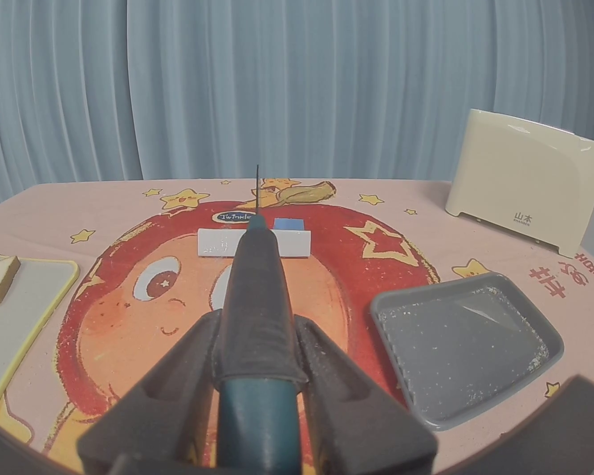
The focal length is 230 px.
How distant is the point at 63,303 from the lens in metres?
0.148

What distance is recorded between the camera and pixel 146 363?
13.0cm

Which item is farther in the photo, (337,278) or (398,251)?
(398,251)

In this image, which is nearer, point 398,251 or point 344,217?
point 398,251

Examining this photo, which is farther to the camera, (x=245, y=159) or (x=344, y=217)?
(x=245, y=159)

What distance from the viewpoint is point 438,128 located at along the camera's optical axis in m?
0.850

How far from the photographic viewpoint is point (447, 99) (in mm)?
778

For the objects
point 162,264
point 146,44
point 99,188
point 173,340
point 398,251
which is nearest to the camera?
point 173,340

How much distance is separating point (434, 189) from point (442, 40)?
77.2 cm

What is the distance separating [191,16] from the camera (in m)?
0.562

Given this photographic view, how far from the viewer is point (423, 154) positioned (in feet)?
2.980

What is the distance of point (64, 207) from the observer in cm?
29.1

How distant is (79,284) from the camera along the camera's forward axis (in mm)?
170

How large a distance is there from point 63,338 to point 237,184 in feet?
1.137

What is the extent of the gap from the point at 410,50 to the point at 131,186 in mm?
1050

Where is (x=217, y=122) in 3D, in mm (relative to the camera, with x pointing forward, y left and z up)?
(822, 313, 463)

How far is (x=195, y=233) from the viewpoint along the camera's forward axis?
0.876ft

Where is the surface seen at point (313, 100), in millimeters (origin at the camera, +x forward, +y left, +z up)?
(769, -75, 502)

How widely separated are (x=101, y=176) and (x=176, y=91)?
1.916ft

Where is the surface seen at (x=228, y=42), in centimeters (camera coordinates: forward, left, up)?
(62.3, 22.7, 69.6)

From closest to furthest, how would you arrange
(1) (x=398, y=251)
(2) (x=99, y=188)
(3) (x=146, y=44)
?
(1) (x=398, y=251) < (2) (x=99, y=188) < (3) (x=146, y=44)

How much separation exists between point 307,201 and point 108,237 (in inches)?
11.41

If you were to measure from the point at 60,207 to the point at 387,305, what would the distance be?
1.710 ft
